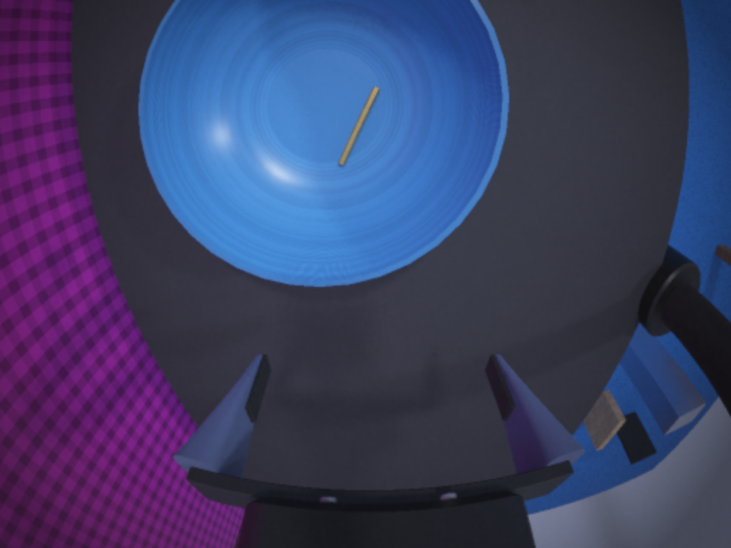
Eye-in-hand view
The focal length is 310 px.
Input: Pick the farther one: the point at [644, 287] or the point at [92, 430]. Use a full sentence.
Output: Ranking the point at [644, 287] and the point at [92, 430] by depth, the farther comes out as the point at [92, 430].
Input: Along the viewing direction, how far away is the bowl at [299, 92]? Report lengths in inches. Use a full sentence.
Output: Seen from the camera, the bowl at [299, 92] lies at a depth of 6.3 inches.
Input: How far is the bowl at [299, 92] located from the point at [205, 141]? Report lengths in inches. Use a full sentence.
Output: The bowl at [299, 92] and the point at [205, 141] are 2.5 inches apart.
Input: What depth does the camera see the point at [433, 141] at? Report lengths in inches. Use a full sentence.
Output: Seen from the camera, the point at [433, 141] lies at a depth of 6.1 inches.
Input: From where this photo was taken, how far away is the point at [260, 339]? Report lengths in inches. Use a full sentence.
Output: From where the picture was taken, the point at [260, 339] is about 10.3 inches away.
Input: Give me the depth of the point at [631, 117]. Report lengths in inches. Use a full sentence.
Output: The point at [631, 117] appears at a camera distance of 5.8 inches.
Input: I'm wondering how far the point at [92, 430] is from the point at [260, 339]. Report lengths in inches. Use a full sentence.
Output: The segment joining the point at [260, 339] and the point at [92, 430] has a length of 19.7 inches.
